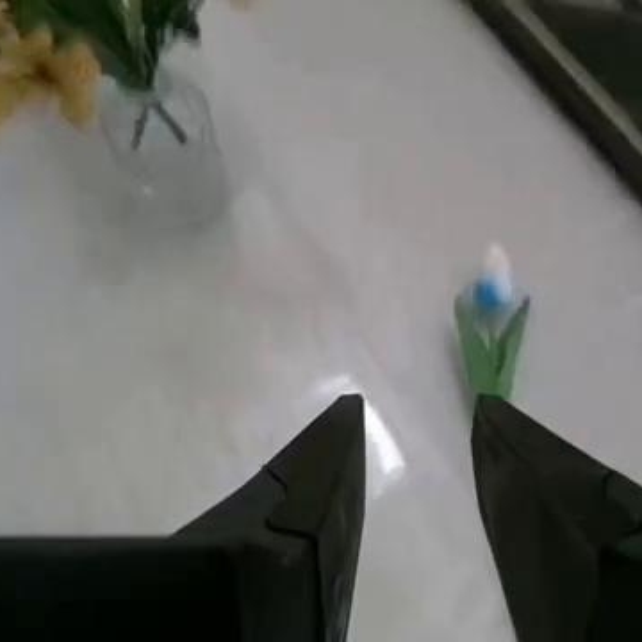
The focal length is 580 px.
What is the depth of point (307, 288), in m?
0.391
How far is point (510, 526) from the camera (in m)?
0.082
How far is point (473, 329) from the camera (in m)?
0.382
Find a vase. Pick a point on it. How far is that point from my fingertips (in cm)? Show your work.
Where the fingertips would meet: at (419, 420), depth ≈ 10.9 cm
Vase: at (193, 198), depth ≈ 41.2 cm
Ahead = object depth - fingertip depth = 41.2 - 10.9 = 30.3 cm
Right of the fingertips ≈ -13.3 cm
Down from the fingertips ≈ -10.8 cm
Distance = √(ahead² + right² + down²) = √(30.3² + (-13.3)² + (-10.8)²) = 34.8 cm
